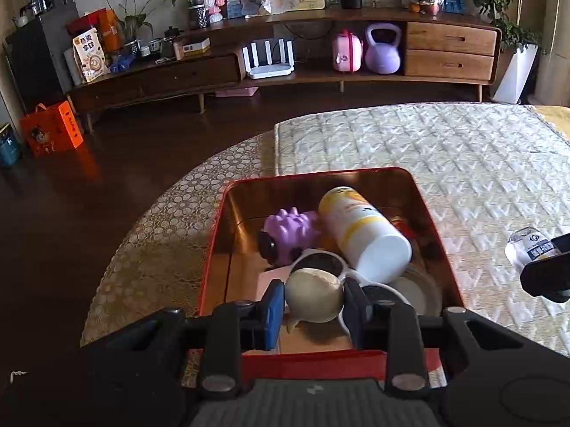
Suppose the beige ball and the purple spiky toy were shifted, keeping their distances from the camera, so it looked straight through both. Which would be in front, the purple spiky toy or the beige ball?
the beige ball
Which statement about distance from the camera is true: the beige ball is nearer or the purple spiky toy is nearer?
the beige ball is nearer
